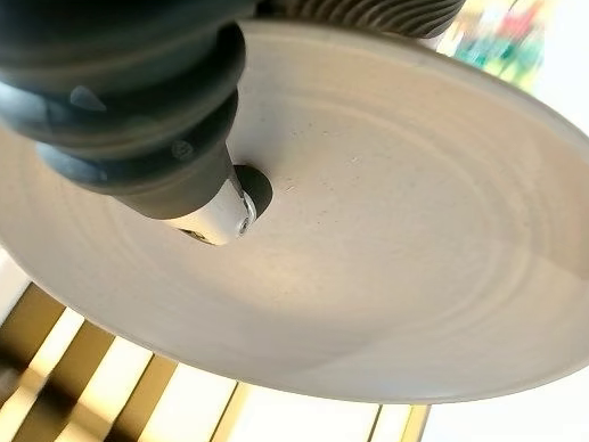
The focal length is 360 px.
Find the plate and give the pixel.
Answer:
(381, 236)

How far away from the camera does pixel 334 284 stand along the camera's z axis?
185 mm

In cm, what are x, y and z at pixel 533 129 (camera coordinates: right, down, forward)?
(5.4, -2.1, 8.5)

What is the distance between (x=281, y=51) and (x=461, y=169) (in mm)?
61

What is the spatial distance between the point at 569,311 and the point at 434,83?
0.110 metres

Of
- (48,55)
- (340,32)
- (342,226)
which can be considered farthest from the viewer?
(342,226)

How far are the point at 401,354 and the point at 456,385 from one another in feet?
0.101

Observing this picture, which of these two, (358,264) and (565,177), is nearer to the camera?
(565,177)

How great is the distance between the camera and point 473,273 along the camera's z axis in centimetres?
15.2

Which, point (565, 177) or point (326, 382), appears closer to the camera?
point (565, 177)

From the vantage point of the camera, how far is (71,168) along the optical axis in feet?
0.204

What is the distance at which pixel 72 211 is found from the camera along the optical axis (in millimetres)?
149

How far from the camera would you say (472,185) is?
4.47 inches

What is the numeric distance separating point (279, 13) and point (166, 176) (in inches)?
1.63

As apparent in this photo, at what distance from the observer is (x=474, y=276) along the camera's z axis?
0.153 metres

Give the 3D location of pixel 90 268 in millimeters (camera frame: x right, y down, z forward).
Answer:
(-105, 24, 179)

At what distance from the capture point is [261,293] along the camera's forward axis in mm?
201

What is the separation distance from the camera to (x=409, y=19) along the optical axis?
0.093 metres
